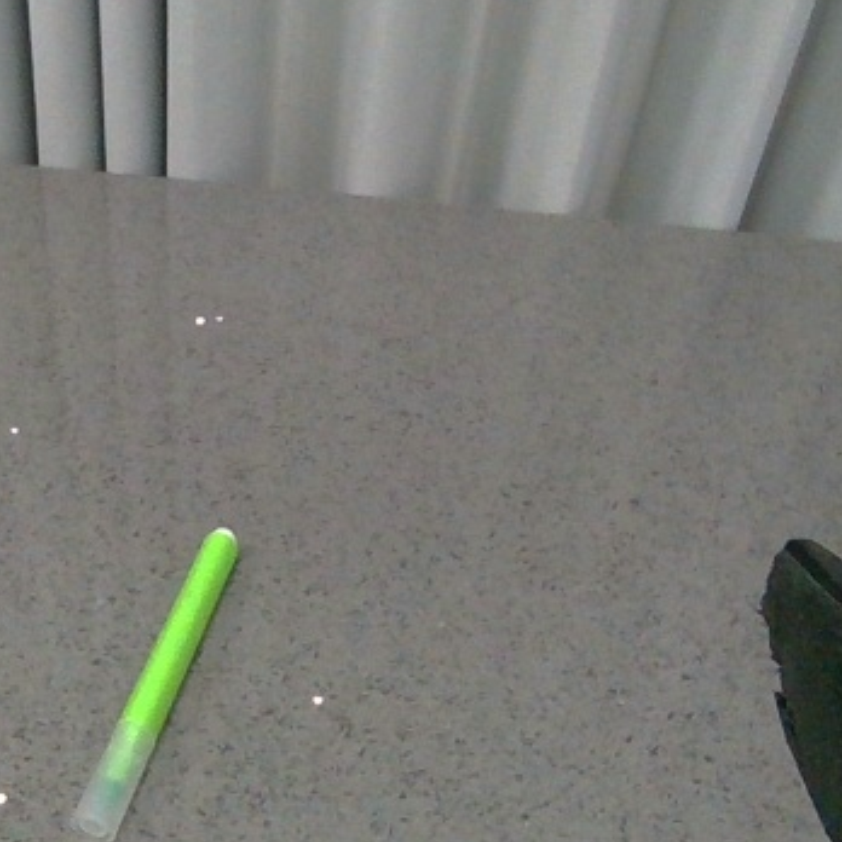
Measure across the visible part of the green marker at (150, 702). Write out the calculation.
Physical size ≈ 13.0 cm
Endpoints: (89, 835), (230, 530)
Size in the image = √((230 - 89)² + (835 - 530)²) = 336 px
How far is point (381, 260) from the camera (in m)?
0.641
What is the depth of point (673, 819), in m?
0.320
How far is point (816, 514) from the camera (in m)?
0.450
